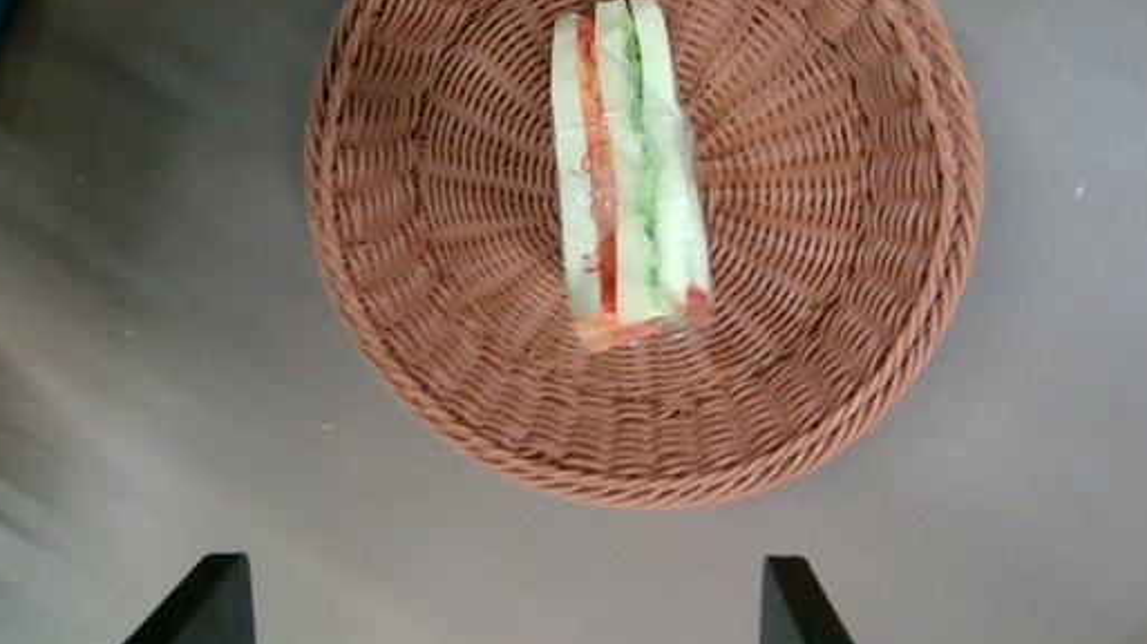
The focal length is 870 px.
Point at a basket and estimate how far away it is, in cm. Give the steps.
Position in the image: (823, 88)
Edges: (307, 172), (980, 172)
Span in pixels = 980 - 307 = 673 px
Real span ≈ 29.0 cm
Depth = focal length · real span / span in pixels = 870 · 29.0 / 673 = 37.5 cm
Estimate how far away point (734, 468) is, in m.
0.399
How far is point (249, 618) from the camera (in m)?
0.150
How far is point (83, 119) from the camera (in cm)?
47.9
